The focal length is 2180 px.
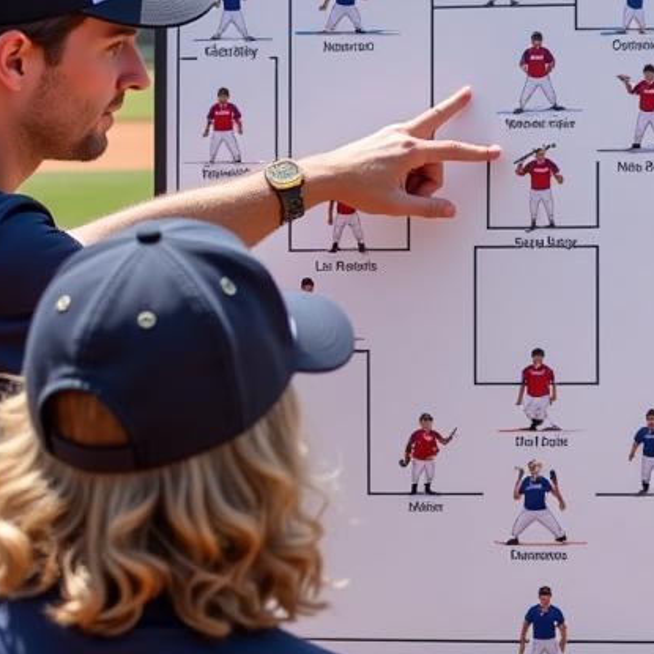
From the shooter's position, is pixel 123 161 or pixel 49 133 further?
pixel 123 161

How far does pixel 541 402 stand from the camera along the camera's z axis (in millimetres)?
4082

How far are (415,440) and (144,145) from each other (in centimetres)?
2372

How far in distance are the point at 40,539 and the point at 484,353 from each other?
2245 millimetres

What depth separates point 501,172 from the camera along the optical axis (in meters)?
4.04

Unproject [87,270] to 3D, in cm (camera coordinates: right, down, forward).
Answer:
(-21, -5, 198)

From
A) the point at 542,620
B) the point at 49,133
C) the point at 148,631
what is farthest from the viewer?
the point at 542,620

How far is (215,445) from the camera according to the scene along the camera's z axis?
191 cm

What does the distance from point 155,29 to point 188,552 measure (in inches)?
71.7

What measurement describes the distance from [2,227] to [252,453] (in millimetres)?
1286

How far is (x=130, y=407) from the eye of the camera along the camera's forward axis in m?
1.87

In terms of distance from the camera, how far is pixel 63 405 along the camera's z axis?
191 centimetres

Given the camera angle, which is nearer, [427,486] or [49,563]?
[49,563]

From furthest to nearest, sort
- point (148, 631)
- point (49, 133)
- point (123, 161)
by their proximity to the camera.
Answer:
point (123, 161) → point (49, 133) → point (148, 631)

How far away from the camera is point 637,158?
4.03m

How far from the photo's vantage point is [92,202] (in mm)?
22537

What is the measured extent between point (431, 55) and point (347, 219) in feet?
1.12

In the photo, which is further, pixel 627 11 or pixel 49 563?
pixel 627 11

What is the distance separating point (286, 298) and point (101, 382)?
0.41m

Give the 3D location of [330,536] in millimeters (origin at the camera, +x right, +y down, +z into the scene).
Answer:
(6, 411, 4275)

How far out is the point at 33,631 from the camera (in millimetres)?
1858

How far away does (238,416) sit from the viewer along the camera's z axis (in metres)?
1.91

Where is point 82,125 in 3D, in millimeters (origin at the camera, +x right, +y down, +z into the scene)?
(-384, -317, 3492)
